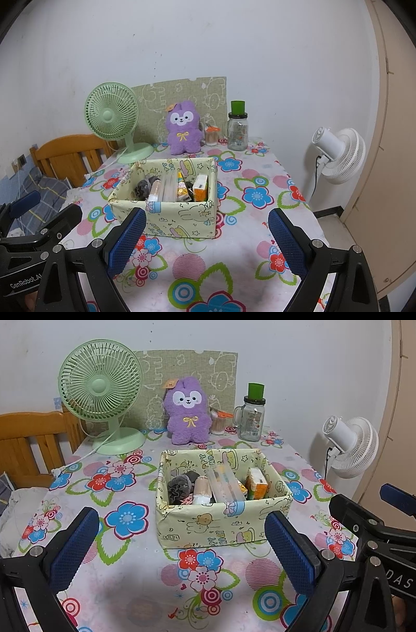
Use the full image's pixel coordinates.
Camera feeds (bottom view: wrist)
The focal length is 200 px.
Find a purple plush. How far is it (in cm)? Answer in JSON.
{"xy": [186, 411], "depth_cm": 59.3}
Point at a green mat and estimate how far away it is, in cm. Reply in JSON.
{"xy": [194, 364], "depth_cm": 63.8}
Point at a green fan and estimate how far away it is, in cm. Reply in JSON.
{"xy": [100, 387], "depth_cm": 42.4}
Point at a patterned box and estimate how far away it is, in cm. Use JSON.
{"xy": [211, 527], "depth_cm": 25.7}
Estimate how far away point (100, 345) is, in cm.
39.4
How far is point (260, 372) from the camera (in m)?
0.66
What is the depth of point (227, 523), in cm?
25.6
